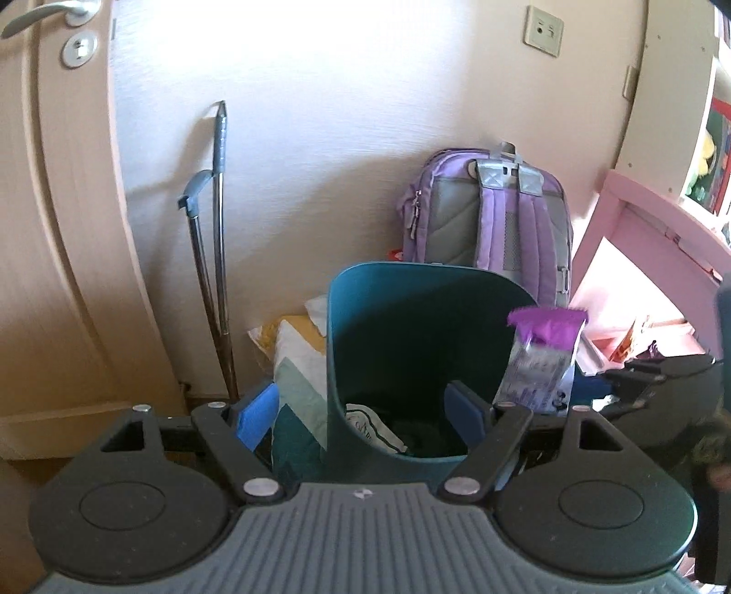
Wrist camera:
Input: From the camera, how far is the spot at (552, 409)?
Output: 0.198m from the camera.
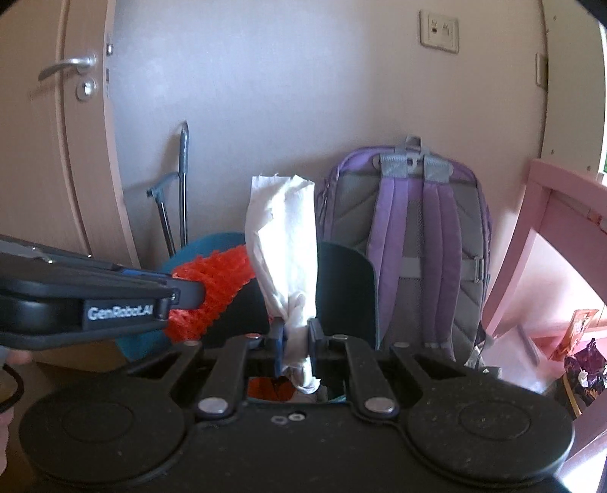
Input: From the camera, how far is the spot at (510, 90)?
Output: 0.397m from the camera.
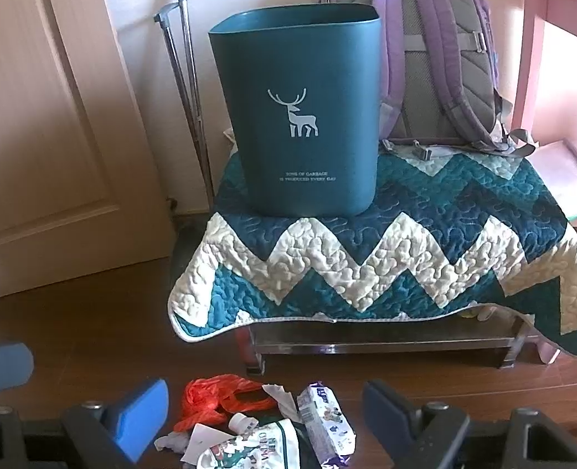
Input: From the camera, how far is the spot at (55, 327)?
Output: 1.015m from the camera.
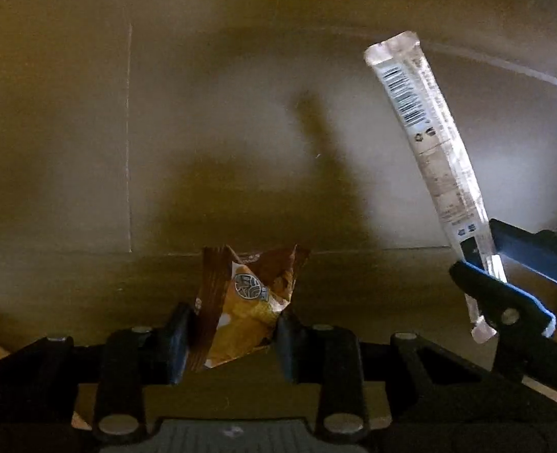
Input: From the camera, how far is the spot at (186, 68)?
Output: 0.211m from the camera.
